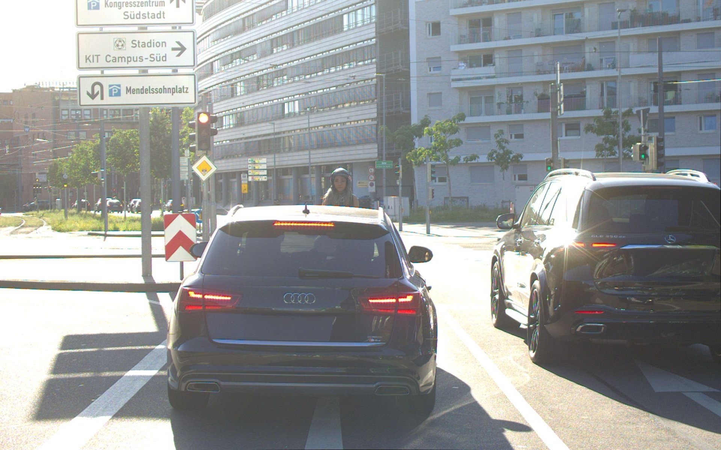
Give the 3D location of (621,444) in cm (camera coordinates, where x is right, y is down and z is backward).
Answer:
(164, 139, -800)

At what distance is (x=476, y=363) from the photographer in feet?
38.3

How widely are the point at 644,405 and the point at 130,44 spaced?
45.2 feet

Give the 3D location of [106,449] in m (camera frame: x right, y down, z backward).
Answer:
(-1.51, 1.37, -7.71)

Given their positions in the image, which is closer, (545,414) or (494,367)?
(545,414)

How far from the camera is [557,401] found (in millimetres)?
9731

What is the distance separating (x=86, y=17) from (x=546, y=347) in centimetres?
1248

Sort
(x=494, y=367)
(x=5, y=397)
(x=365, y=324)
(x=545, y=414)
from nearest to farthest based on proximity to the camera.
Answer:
(x=365, y=324), (x=545, y=414), (x=5, y=397), (x=494, y=367)

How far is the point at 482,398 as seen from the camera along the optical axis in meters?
9.82

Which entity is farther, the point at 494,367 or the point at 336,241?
the point at 494,367

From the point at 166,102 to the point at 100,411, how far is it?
1280 centimetres

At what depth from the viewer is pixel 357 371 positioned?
7954 millimetres

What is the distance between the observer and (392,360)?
26.5 ft

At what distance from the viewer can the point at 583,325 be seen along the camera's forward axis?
11.0 meters

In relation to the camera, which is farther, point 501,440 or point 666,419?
point 666,419

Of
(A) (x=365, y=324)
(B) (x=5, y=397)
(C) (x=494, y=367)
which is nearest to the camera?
(A) (x=365, y=324)

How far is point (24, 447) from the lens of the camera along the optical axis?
7.93 meters

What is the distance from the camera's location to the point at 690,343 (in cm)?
1101

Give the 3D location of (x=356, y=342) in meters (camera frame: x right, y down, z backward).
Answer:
(-0.01, 0.76, -8.06)

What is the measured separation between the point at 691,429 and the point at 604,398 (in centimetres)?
129

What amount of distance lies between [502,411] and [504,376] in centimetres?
179

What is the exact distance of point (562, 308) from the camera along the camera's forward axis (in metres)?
11.0

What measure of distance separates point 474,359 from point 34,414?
4442 millimetres
